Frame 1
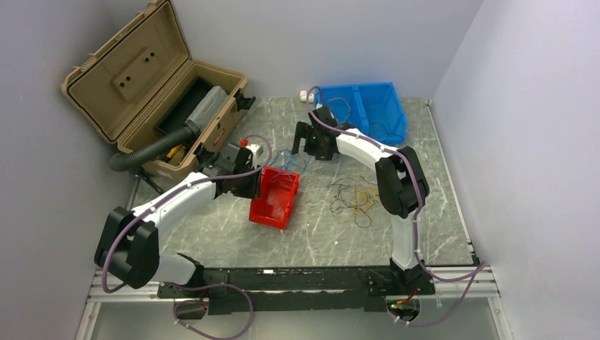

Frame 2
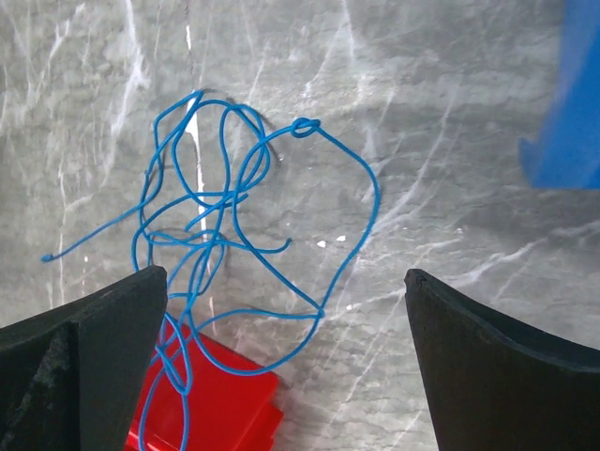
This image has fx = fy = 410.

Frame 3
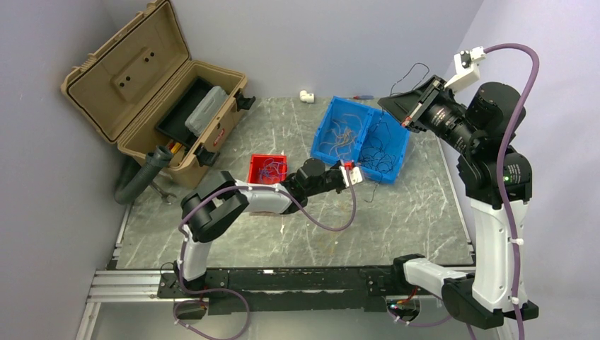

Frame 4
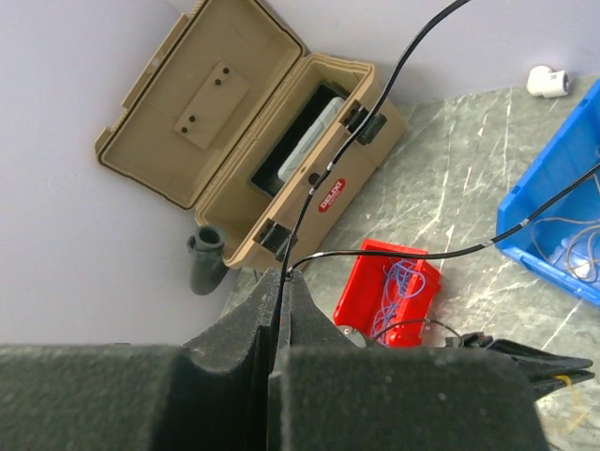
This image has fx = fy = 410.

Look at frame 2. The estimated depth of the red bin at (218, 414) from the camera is 8.6 inches.
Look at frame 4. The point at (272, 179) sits 35.3 inches from the camera.
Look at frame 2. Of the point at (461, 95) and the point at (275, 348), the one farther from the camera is the point at (275, 348).
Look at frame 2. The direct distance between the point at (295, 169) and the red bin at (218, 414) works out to 5.4 inches.
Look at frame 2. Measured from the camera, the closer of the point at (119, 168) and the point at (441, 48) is the point at (441, 48).
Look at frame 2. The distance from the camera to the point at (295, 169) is 7.6 inches.
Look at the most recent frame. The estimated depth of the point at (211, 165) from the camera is 36.1 inches.
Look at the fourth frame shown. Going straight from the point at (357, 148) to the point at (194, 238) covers 13.7 inches.
